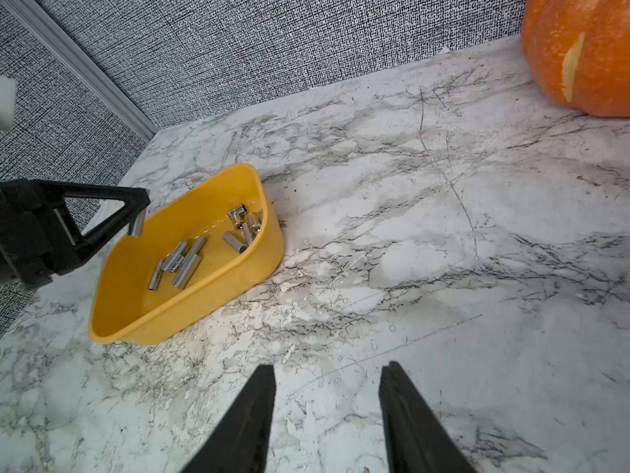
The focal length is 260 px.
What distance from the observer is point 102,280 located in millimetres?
359

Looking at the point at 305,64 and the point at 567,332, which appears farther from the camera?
the point at 305,64

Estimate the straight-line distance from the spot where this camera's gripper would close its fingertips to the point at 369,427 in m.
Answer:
0.157

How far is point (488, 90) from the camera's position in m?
0.349

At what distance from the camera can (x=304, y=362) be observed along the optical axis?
26.4cm

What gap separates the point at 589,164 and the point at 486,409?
9.33 inches

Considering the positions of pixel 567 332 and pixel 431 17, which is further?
pixel 431 17

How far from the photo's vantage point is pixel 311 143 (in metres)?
0.449

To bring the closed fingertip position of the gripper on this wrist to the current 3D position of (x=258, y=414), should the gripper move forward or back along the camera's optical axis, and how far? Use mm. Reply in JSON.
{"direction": "back", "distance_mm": 17}

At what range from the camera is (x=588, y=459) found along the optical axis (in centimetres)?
15.9

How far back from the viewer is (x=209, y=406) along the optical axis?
0.280m

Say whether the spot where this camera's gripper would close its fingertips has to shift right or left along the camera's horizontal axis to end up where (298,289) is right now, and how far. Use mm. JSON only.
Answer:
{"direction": "left", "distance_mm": 24}

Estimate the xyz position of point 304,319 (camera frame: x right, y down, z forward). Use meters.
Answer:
(-0.010, 0.083, 0.287)

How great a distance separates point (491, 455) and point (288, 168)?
0.395 metres

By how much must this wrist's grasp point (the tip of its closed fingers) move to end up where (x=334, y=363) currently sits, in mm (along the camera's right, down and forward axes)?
(14, 63, 155)

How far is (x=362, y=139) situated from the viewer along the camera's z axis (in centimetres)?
40.3

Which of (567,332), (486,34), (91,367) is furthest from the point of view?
(486,34)

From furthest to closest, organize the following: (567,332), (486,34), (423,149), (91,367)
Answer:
(486,34), (91,367), (423,149), (567,332)

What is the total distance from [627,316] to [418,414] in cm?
22.9

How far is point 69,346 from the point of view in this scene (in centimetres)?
42.6

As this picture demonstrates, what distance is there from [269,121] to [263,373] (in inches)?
21.01

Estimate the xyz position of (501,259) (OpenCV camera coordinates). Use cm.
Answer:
(17.2, 2.0, 23.6)

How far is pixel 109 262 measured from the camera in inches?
14.82

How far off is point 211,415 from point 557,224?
14.65 inches

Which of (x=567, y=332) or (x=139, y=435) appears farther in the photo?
(x=139, y=435)

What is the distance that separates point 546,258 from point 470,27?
15.41 inches

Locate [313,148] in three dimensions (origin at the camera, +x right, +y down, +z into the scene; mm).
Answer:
(-2, -139, 441)
